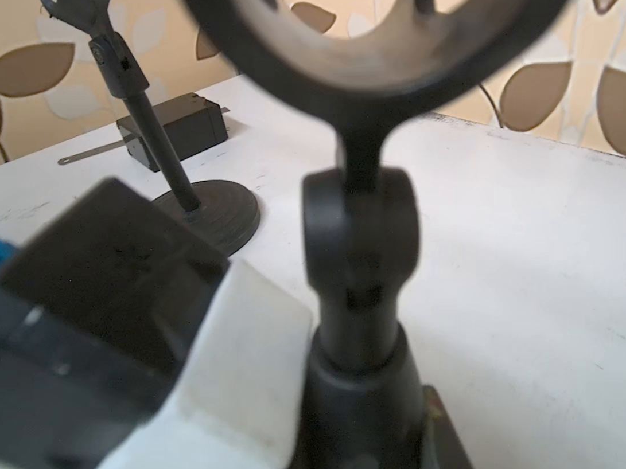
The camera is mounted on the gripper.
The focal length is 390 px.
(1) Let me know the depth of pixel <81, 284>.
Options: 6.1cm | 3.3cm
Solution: 6.1cm
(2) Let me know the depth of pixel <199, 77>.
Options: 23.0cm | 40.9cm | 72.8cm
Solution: 72.8cm
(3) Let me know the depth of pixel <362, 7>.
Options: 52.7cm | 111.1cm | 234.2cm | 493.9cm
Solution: 52.7cm
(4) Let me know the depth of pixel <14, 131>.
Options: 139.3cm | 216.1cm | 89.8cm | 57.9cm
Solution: 57.9cm
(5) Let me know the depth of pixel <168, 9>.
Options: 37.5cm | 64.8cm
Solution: 64.8cm
